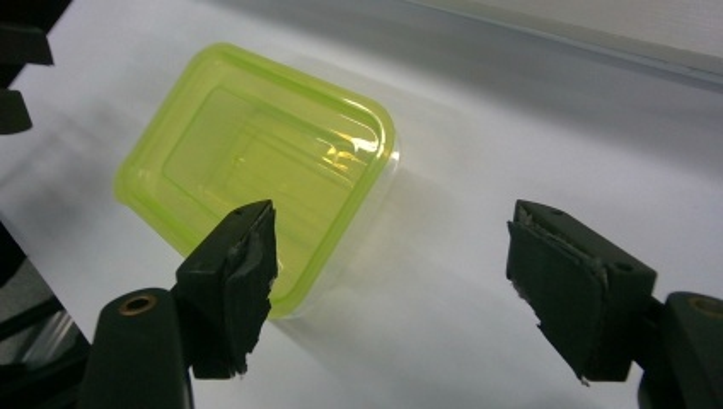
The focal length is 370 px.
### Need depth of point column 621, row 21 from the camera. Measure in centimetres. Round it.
I'd estimate 17 centimetres.

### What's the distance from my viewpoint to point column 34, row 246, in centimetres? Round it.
31 centimetres.

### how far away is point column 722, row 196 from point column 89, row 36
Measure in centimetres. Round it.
Approximately 50 centimetres.

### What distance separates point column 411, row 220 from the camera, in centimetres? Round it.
Roughly 20 centimetres from the viewpoint.

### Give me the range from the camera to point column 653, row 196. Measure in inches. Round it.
It's roughly 6 inches from the lens.

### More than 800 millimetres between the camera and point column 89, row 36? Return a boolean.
false

